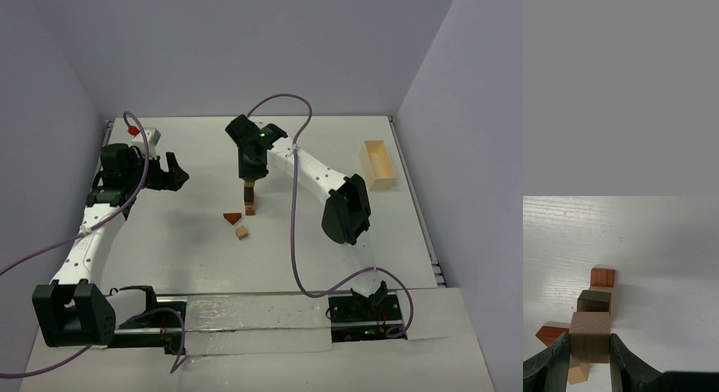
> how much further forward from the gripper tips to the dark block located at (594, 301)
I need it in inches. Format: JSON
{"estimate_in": 1.6}
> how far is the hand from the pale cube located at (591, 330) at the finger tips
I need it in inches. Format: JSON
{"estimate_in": 0.5}
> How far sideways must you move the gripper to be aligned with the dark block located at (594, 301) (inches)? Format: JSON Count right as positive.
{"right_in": 0.1}
